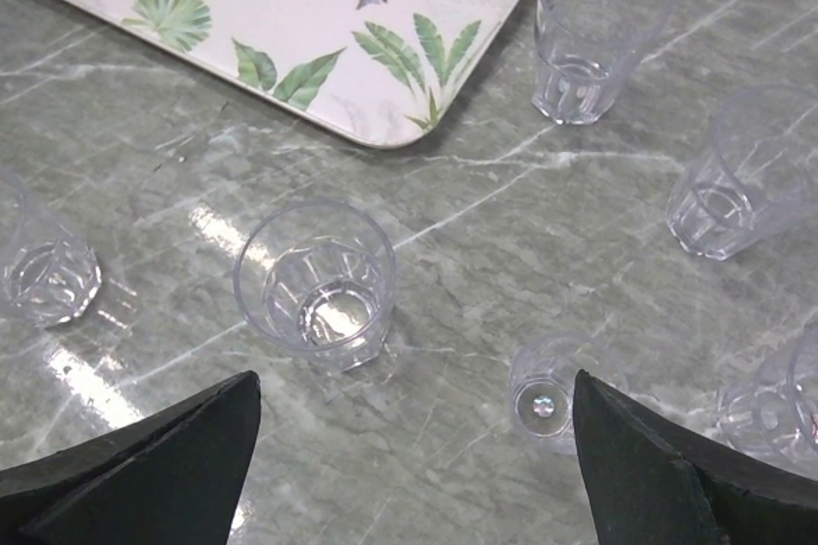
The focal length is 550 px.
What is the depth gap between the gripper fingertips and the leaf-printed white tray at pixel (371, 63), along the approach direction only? Looks like 34.2 centimetres.
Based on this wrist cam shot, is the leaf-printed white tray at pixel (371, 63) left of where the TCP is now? yes
